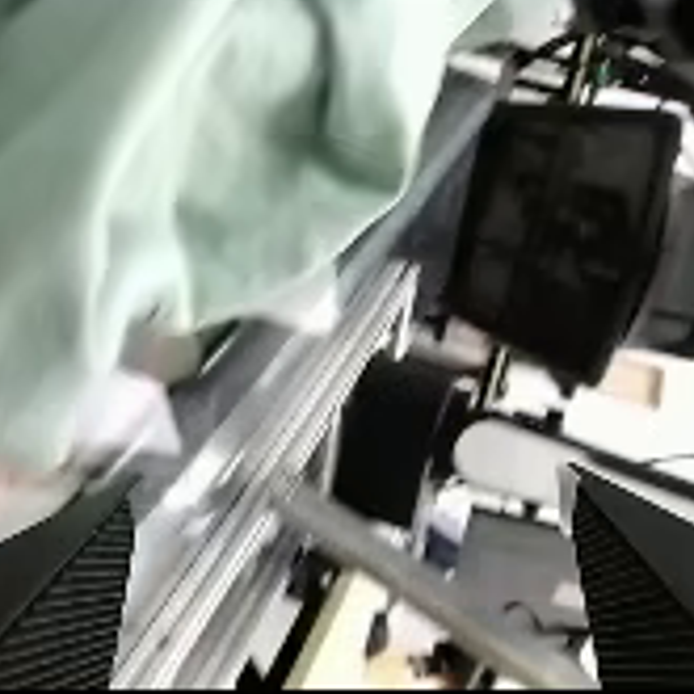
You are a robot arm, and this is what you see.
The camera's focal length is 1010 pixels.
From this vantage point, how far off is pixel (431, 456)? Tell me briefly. Looks like 75.8 centimetres.
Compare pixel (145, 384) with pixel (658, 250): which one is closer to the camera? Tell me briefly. Should be pixel (145, 384).
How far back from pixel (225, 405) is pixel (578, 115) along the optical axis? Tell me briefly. Estimated 115.6 centimetres.
